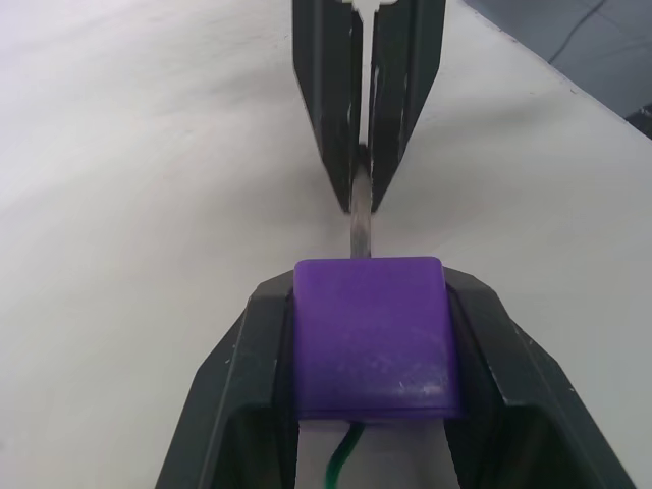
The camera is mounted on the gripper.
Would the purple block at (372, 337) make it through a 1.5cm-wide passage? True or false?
false
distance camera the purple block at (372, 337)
The distance between the lens and the purple block at (372, 337) is 7.1cm.
